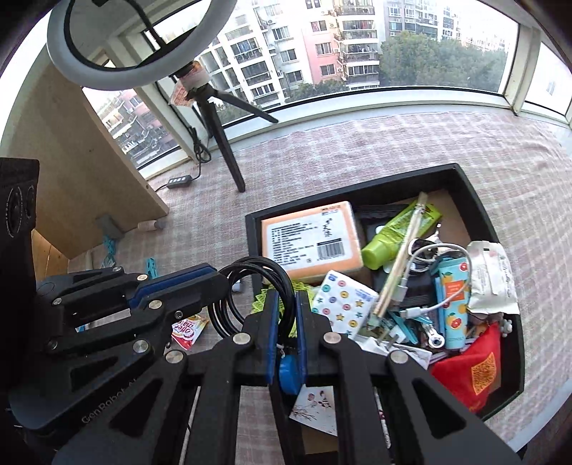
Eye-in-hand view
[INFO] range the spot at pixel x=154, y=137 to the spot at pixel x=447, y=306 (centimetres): 60.1
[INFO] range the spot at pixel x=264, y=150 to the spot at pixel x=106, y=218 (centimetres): 37.5
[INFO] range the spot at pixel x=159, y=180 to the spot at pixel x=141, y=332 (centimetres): 47.3
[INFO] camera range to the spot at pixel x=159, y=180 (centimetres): 44.4
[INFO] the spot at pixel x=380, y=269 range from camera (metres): 0.230
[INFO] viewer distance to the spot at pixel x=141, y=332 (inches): 2.9
